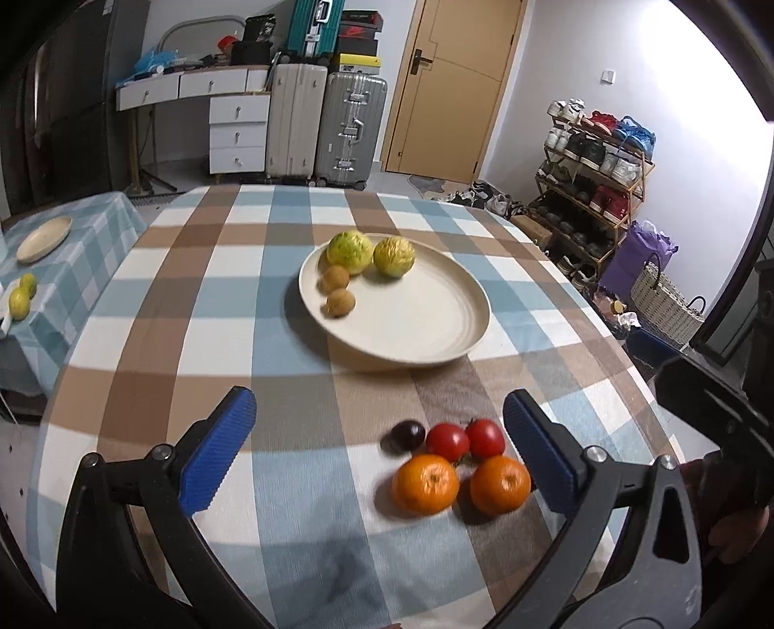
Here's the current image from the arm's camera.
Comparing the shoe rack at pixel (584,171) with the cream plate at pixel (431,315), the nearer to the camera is the cream plate.
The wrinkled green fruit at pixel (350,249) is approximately 5.4cm in width.
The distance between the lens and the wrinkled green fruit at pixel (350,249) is 34.3cm.
